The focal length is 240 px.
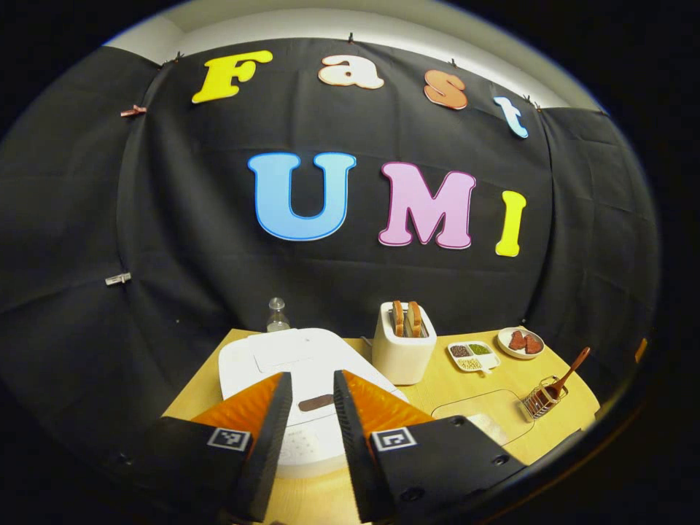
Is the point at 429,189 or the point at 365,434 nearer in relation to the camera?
the point at 365,434

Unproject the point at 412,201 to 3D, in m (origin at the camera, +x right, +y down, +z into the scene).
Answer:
(0.205, -0.219, 0.707)

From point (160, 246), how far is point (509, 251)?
4.212 feet

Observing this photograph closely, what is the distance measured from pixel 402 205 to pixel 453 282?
34.6 centimetres

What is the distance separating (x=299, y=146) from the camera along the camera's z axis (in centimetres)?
62.4

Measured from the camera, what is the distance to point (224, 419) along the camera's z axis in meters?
0.069

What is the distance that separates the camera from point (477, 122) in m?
0.667

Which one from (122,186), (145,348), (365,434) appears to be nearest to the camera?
(365,434)

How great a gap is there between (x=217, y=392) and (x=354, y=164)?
796mm

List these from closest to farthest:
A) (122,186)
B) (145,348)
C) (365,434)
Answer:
(365,434), (122,186), (145,348)

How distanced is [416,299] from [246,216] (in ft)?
2.068

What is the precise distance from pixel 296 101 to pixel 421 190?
1.718ft

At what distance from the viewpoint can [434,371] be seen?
55.6 cm

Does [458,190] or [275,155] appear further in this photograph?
[458,190]

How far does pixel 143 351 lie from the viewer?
0.550 m

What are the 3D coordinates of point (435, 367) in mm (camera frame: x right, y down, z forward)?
(258, 331, 575)

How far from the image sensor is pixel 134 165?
47.6cm

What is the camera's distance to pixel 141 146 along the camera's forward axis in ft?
1.530

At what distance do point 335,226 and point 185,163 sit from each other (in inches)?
21.77

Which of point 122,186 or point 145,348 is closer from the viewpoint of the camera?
point 122,186

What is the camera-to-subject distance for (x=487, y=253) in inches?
30.34

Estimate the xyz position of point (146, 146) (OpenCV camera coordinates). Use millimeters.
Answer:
(-679, -482, 480)

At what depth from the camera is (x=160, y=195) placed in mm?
552
